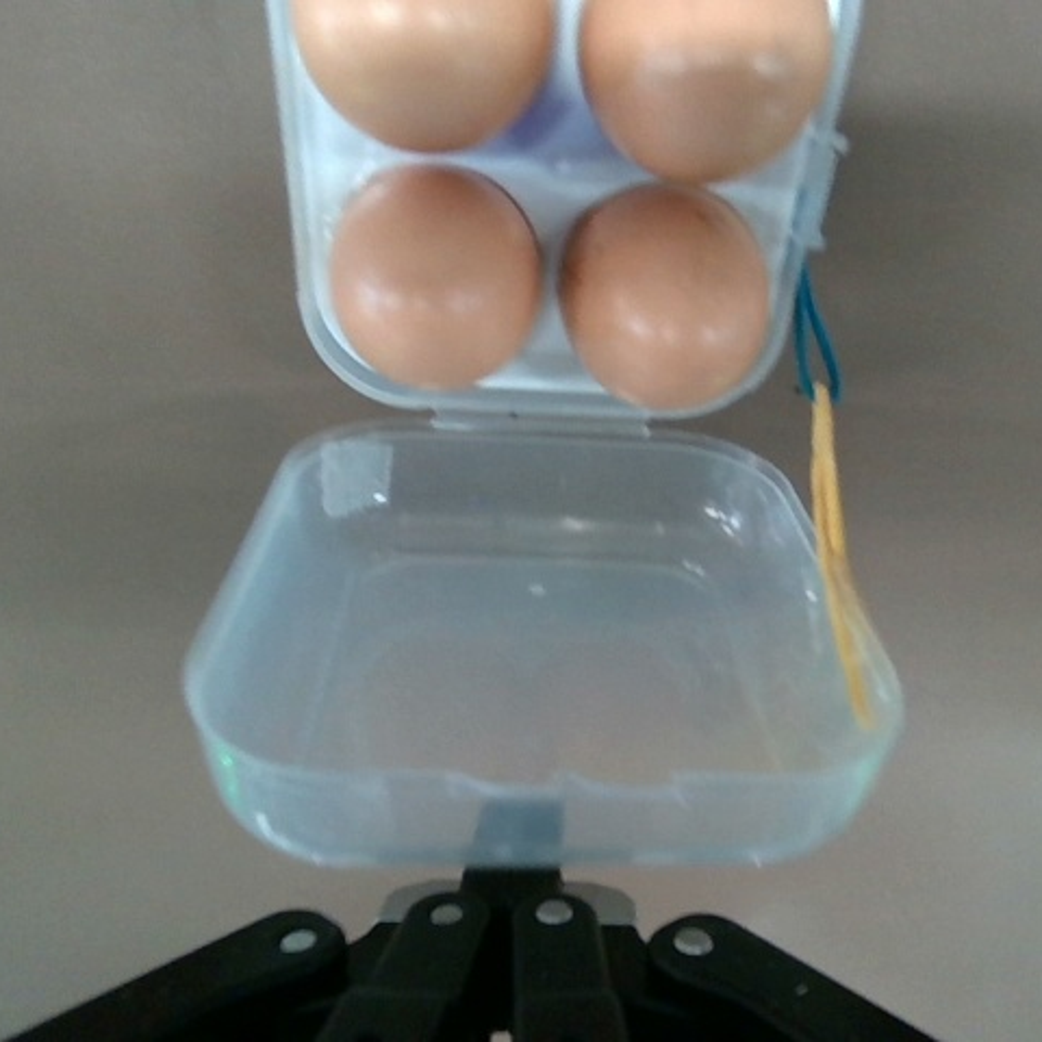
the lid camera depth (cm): 20.7
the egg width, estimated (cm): 4.0
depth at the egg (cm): 15.2
